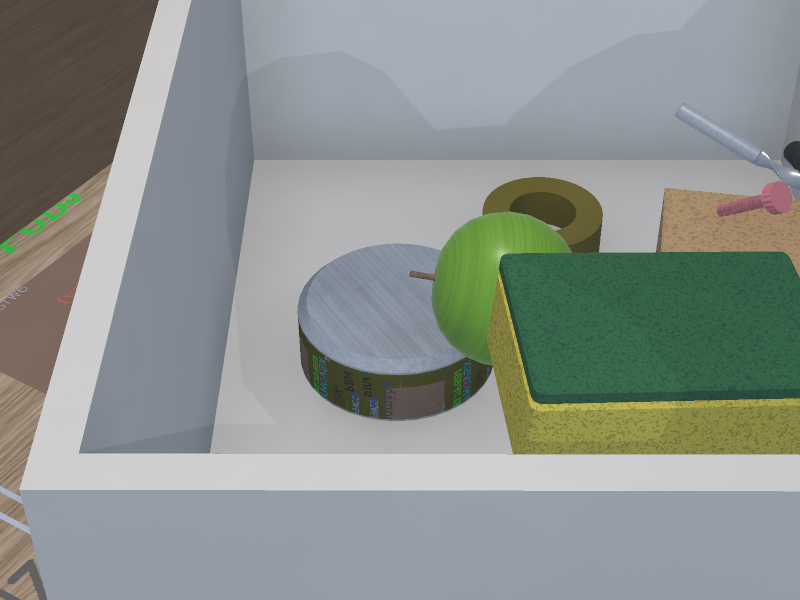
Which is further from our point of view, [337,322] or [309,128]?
[309,128]

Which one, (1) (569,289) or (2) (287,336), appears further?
(2) (287,336)

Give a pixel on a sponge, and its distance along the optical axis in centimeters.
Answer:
(648,352), 43.1 centimeters

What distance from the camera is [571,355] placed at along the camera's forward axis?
427mm

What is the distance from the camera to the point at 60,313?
0.662 metres

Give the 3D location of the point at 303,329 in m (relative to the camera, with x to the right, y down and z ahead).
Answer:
(-0.040, 0.012, 0.600)

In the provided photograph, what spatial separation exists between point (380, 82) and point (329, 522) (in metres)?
0.403

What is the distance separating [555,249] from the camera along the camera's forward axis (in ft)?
1.804

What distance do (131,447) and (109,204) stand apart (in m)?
0.075

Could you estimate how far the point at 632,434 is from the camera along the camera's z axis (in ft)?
1.416

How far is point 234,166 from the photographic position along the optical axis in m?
0.669

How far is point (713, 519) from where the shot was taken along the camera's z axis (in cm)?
35.2

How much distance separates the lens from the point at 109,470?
35.2cm

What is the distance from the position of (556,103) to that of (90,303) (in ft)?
1.249

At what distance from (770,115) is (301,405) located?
0.296 metres

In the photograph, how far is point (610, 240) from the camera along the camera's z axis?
697mm

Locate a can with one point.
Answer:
[382,337]

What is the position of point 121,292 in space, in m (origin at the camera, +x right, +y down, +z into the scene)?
(-0.079, -0.002, 0.409)

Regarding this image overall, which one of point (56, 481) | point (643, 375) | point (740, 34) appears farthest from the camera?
point (740, 34)
